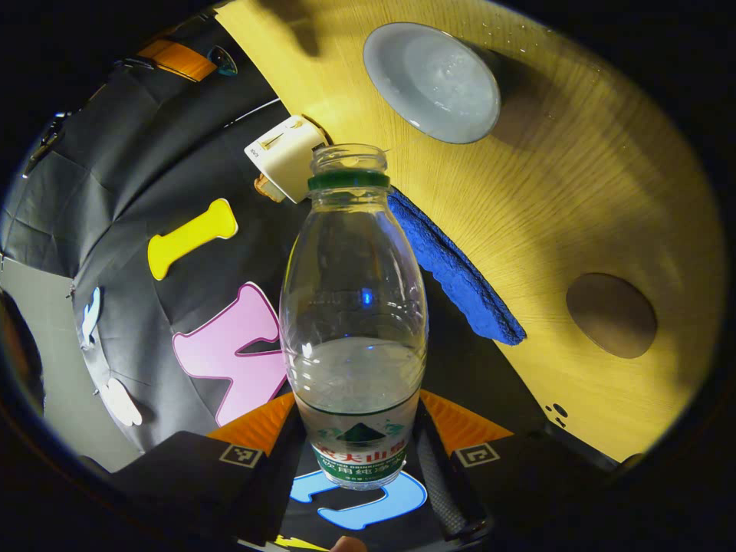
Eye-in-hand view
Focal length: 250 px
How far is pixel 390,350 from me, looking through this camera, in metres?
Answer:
0.083 m.
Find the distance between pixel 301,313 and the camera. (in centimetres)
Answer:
8.2 cm.
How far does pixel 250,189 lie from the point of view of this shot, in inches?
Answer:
16.7 in.
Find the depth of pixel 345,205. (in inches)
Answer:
3.3 in.
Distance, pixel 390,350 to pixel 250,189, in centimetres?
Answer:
47.7 cm.
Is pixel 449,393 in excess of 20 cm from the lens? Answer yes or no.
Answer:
Yes.
